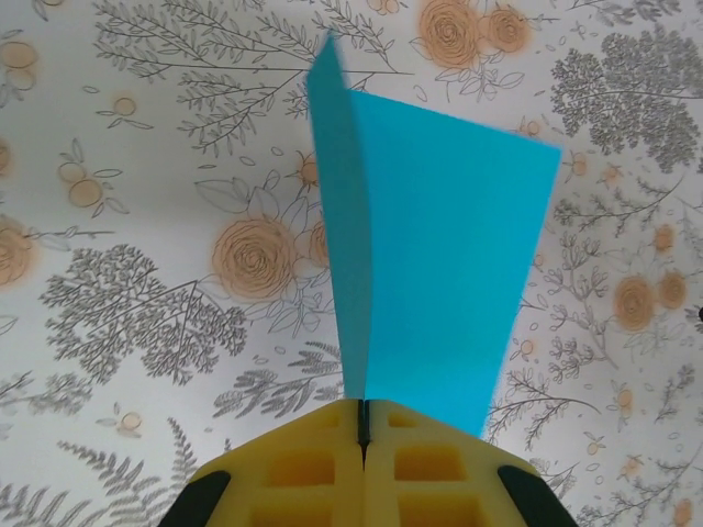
sensor-to-point x=338, y=393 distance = 0.223 metres.
point x=408, y=380 camera depth = 0.121 metres.
sensor-to-point x=642, y=383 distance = 0.299 metres.
depth of point x=14, y=166 = 0.175 metres.
depth of point x=209, y=321 = 0.201 metres.
point x=642, y=383 distance from point x=503, y=145 = 0.270 metres.
distance between point x=338, y=393 and point x=14, y=166 = 0.177 metres.
point x=503, y=145 range from camera = 0.118 metres.
